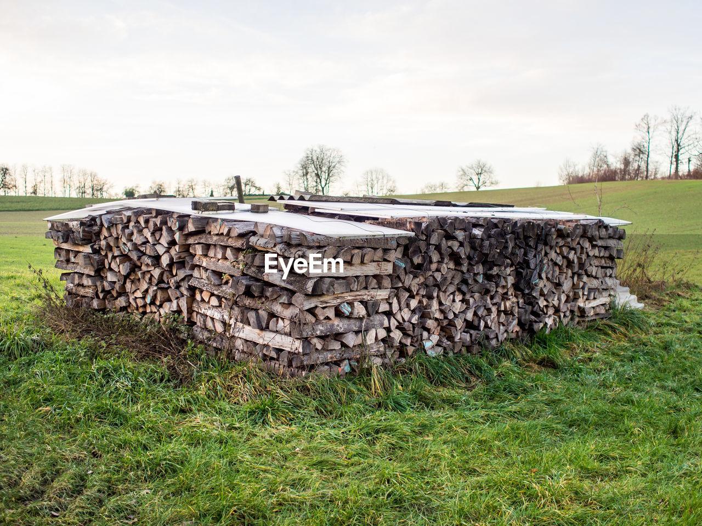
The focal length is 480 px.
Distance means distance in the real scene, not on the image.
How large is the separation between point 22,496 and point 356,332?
258 cm

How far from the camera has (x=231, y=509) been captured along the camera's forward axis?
105 inches

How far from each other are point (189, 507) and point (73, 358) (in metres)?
2.73

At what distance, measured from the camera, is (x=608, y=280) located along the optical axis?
7832 millimetres

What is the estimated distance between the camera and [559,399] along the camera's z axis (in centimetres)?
444

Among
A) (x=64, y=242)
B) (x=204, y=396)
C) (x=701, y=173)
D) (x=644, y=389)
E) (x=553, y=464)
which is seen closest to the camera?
(x=553, y=464)

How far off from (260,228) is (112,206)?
354 centimetres

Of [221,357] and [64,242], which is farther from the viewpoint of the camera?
[64,242]

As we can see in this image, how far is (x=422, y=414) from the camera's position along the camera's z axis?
3.83 m

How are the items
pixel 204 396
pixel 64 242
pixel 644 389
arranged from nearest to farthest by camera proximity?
pixel 204 396, pixel 644 389, pixel 64 242

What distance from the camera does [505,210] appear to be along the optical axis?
759 centimetres

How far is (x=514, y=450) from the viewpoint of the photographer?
3.38m

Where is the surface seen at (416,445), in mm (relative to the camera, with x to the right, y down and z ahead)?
(463, 1292, 3398)

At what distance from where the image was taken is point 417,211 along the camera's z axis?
5844 mm

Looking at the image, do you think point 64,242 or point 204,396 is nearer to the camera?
point 204,396

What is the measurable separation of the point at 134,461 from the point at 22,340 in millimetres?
2951

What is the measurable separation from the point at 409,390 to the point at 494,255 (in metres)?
2.12

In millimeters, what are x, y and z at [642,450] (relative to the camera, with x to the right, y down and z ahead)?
(2101, 1354, 3469)

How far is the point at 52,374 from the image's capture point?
4.39m

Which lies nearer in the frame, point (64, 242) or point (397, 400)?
point (397, 400)

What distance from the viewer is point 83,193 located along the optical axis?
28.3 metres

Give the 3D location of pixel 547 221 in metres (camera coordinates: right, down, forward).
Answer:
(2.70, -0.58, 6.62)

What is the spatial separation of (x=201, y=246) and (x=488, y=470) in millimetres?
3447
